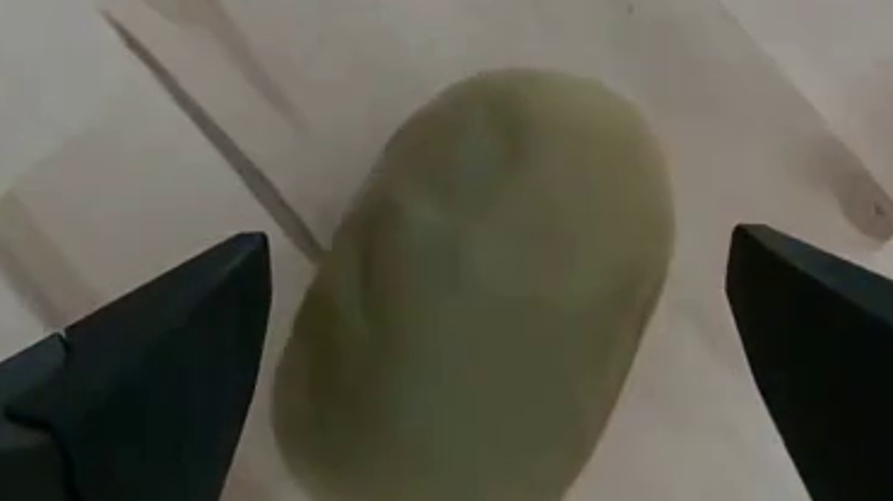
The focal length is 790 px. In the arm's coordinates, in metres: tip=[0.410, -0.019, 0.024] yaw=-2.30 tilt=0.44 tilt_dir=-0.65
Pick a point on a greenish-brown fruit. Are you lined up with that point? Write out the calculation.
Greenish-brown fruit: pixel (477, 302)
Where the gripper would land: (519, 269)
Offset right in the picture ≈ -0.006 m
Offset up in the picture ≈ -0.003 m
Picture right, in the arm's axes = (cos(yaw), sin(yaw)) = (cos(-2.30), sin(-2.30)) = (-0.666, -0.746)
Picture up, in the arm's axes = (-sin(yaw), cos(yaw)) = (0.746, -0.666)
Move = offset right × picture right + offset up × picture up = -0.006 × (-0.666, -0.746) + (-0.003) × (0.746, -0.666) = (0.002, 0.006) m
Goal = tip + move = (0.410, -0.019) + (0.002, 0.006) = (0.412, -0.013) m
Length of the move = √(0.002² + 0.006²) = 0.006 m
Lined up (within 0.02 m)? 0.006 < 0.02, so yes
